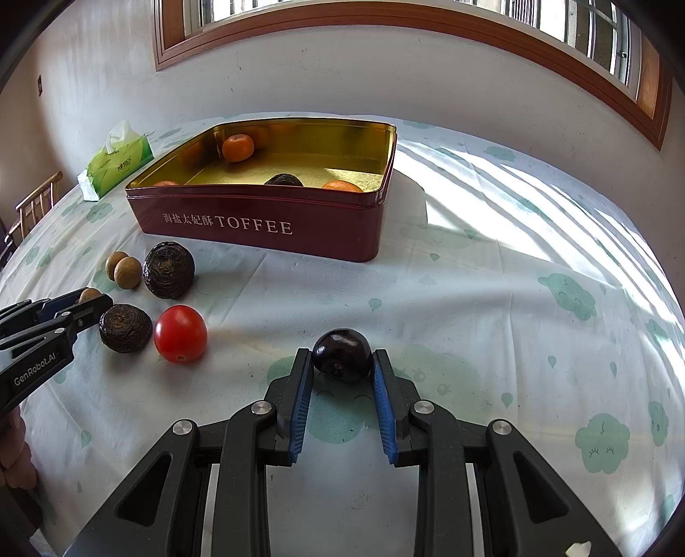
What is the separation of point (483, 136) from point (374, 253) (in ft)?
1.759

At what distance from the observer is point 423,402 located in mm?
79

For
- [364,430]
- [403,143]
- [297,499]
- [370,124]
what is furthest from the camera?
[403,143]

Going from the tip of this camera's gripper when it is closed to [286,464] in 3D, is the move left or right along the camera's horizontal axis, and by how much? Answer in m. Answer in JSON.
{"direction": "left", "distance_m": 0.017}

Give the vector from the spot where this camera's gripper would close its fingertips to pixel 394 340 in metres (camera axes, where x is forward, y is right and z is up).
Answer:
(0.009, 0.027, 0.010)

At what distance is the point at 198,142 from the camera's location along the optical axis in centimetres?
25.3

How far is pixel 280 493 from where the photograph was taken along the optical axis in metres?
0.087

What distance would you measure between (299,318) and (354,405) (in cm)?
5.8

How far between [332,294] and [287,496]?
113mm

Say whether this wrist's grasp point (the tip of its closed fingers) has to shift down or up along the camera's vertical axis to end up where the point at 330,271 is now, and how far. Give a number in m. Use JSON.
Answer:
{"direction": "up", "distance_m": 0.049}

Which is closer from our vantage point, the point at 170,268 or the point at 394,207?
the point at 170,268

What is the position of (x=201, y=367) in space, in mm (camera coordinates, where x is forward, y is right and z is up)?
(124, -76, -41)

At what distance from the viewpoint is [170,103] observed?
590 millimetres

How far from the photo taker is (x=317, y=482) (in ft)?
0.300

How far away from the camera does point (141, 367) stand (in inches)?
4.71

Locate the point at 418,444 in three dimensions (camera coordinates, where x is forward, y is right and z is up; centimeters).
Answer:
(6.6, 2.2, -4.5)

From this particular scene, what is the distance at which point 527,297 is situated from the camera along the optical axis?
15.6cm

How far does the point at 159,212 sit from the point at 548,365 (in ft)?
1.020

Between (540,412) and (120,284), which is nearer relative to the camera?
(540,412)

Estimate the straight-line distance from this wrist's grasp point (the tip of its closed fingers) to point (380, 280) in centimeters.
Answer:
6.0

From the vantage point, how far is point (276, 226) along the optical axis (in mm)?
166

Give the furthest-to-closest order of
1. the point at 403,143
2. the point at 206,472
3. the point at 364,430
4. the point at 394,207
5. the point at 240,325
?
the point at 403,143 → the point at 394,207 → the point at 240,325 → the point at 364,430 → the point at 206,472

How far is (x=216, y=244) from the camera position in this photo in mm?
187

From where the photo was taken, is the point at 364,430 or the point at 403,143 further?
the point at 403,143

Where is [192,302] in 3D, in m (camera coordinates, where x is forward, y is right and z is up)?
(0.151, -0.097, -0.007)

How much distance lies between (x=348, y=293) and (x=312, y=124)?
0.227m

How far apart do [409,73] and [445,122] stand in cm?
14.1
